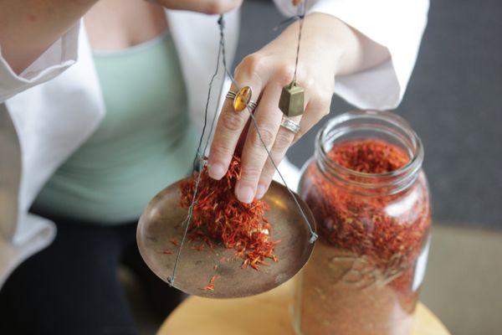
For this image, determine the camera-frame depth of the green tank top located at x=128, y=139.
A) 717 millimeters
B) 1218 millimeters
B
